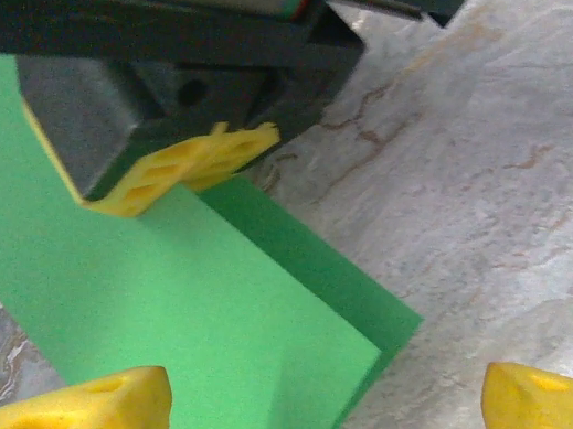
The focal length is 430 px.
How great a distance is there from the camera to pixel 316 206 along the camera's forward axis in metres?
0.152

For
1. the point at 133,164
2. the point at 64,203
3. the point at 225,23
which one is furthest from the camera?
the point at 64,203

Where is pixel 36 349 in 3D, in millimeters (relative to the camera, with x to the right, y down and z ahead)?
(-99, 54, 177)

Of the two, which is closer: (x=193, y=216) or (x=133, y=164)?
(x=133, y=164)

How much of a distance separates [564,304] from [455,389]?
42 mm

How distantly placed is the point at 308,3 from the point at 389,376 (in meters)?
0.111

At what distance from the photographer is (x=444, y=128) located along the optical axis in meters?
0.144

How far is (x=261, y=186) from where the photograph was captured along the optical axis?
0.160 meters

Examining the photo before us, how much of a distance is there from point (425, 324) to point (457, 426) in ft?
0.104

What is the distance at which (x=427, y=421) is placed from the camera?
129mm

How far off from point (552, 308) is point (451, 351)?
3.3 cm

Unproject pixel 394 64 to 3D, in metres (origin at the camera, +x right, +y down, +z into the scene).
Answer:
(0.039, -0.053, 0.153)

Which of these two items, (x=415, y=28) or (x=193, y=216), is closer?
(x=193, y=216)

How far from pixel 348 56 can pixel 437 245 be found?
0.074m

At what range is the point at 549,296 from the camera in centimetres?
12.5

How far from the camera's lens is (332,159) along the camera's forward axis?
0.154m

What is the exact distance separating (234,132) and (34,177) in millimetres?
102

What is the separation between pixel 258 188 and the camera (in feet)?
0.524

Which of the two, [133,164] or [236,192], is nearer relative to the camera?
[133,164]

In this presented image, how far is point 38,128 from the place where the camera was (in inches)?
4.14

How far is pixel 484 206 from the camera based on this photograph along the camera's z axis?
0.445 feet

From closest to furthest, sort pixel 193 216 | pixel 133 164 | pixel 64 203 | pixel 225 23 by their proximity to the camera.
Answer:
pixel 225 23, pixel 133 164, pixel 193 216, pixel 64 203

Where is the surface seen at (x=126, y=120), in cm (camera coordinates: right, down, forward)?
(-2.8, -1.6, 7.8)
